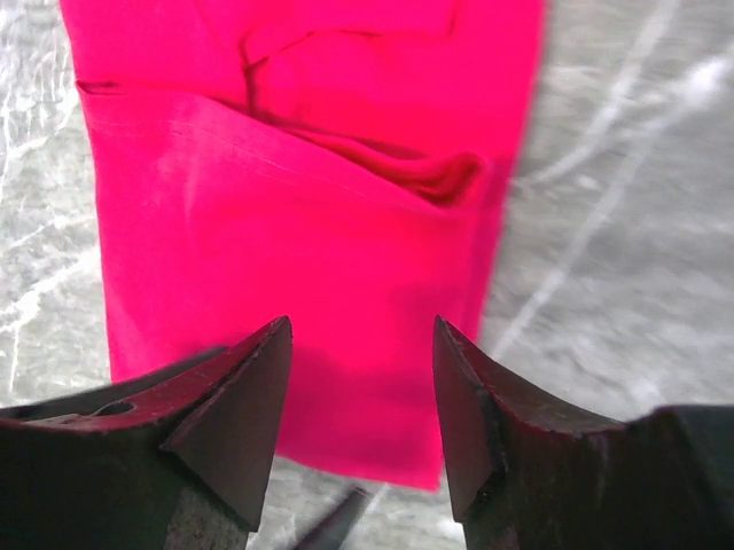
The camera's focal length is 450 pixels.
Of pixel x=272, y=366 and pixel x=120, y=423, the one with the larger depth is pixel x=272, y=366.
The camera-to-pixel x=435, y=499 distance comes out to 11 in.
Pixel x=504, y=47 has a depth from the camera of 7 in.
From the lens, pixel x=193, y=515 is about 3 in away.
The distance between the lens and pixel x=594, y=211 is 8 in.
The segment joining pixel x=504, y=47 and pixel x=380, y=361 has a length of 6 in.
